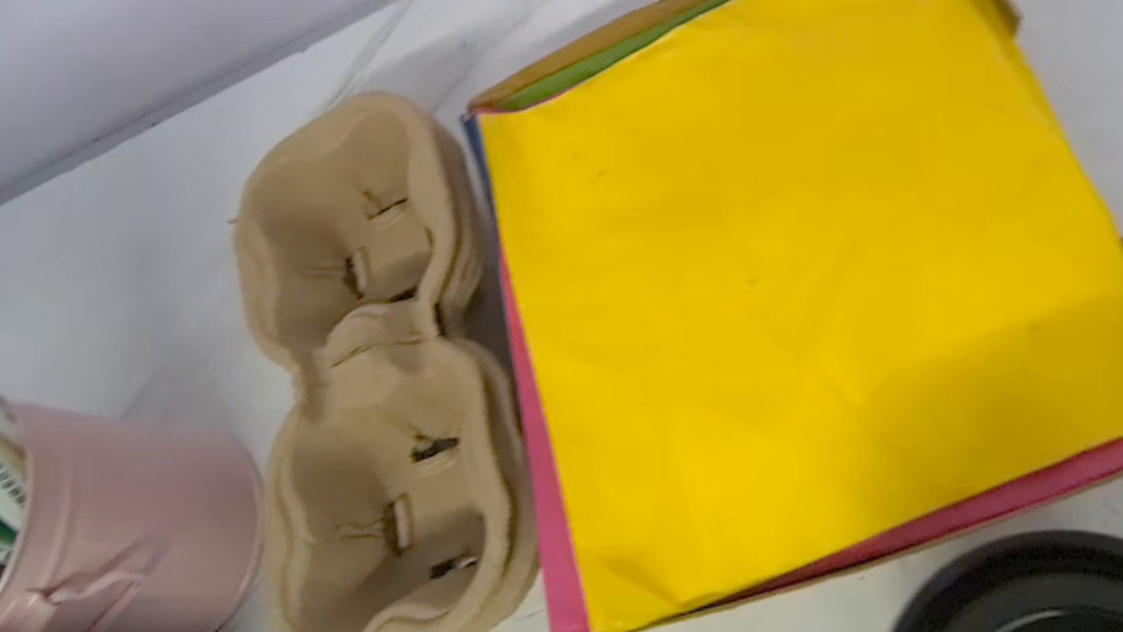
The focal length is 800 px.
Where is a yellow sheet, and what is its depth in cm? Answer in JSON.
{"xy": [838, 309], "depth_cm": 27.3}
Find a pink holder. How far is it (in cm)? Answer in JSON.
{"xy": [141, 537], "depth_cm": 31.4}
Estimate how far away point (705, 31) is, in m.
0.326
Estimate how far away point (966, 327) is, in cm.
26.1
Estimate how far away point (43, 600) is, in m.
0.278
